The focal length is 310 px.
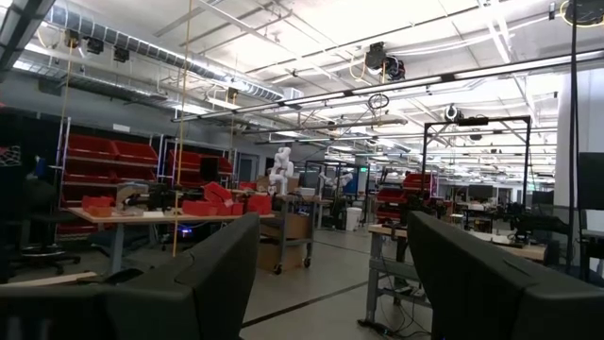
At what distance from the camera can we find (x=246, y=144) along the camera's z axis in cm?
496.4

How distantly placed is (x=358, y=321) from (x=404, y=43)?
308.8 centimetres

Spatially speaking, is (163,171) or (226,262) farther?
(163,171)

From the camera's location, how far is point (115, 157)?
138.73 inches

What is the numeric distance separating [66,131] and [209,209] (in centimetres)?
207.6

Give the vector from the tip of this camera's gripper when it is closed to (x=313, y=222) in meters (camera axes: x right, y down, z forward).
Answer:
(0.103, 0.577, 3.431)

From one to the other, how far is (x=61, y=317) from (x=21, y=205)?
3.868 meters

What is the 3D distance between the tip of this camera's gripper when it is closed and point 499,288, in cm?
5.6

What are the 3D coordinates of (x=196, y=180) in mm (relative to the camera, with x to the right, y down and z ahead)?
(-1301, 119, 3693)

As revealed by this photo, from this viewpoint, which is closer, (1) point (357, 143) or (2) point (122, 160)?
(2) point (122, 160)

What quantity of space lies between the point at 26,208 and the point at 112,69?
75.15 inches

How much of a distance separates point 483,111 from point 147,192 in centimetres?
439.5

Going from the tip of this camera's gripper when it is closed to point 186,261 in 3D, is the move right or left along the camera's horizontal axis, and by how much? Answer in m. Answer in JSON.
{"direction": "left", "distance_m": 0.037}

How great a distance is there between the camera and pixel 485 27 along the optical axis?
10.373 feet

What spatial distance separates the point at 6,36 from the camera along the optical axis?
8.482 ft

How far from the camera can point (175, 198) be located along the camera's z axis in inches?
102.22

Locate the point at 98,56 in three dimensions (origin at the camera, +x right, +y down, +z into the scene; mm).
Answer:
(-2558, -1428, 3757)

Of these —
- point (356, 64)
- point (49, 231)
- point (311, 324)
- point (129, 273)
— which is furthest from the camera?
point (356, 64)

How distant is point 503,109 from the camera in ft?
13.771

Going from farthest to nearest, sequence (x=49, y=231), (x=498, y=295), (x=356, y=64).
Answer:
(x=356, y=64), (x=49, y=231), (x=498, y=295)

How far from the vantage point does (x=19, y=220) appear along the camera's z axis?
284.1cm

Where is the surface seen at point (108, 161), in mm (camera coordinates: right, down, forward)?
(-2247, -104, 3469)

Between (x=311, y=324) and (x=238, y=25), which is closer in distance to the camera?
(x=311, y=324)

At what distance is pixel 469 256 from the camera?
0.072 meters

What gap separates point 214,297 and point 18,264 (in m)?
3.838

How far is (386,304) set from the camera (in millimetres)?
2743

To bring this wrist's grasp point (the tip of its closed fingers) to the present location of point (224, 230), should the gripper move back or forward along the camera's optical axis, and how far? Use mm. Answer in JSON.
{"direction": "back", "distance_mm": 23}
